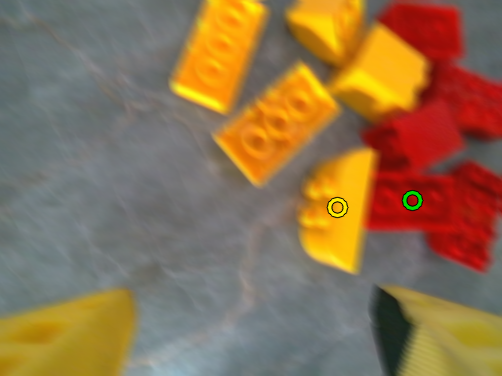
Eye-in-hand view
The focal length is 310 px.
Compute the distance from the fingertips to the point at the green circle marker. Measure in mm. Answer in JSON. {"result_mm": 131}
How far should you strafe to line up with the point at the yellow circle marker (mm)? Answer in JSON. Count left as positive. {"left_mm": -43}
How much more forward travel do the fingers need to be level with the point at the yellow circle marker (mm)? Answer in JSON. {"result_mm": 65}
